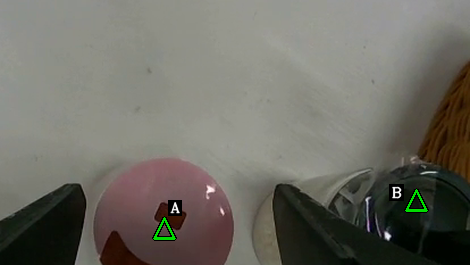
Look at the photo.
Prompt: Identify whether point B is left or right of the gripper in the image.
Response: right

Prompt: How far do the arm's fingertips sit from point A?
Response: 1.3 cm

